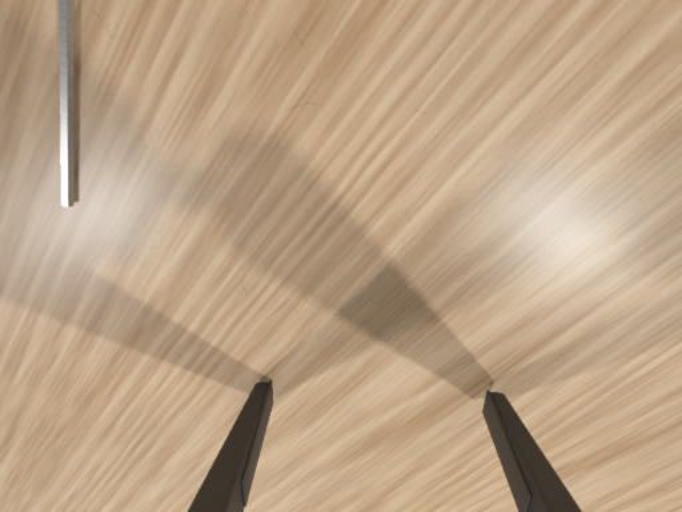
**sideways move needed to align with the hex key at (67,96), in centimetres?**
Left 7.4cm

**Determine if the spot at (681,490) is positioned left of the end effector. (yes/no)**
No

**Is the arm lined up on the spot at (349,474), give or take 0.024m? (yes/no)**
No

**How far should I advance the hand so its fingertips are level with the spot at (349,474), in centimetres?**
0.8cm

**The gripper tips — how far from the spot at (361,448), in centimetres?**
3.2cm

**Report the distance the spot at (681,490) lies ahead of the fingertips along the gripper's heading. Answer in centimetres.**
1.3cm

